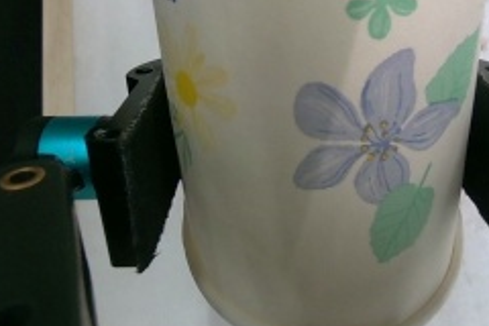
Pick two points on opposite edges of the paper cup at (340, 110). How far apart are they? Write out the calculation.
Physical size ~ 5.5 cm
Endpoints: (172, 110), (469, 110)
Apparent size = 469 - 172 = 297 px
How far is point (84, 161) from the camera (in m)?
0.08
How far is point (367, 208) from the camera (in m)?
0.08
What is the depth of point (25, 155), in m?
0.08
